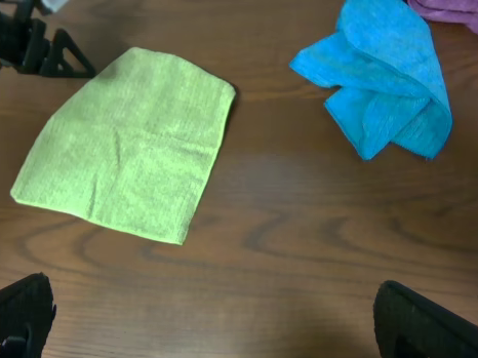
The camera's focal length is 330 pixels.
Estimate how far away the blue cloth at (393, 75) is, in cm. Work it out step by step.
Actual span ≈ 16.9 cm
Edge pixels: (337, 120), (433, 45)
Apparent span = √((433 − 337)² + (120 − 45)²) = 122 px
Depth = focal length × actual span / apparent span = 330 × 16.9 / 122 = 45.7 cm
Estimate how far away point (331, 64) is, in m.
0.48
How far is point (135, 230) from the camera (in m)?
0.45
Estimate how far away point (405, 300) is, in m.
0.08
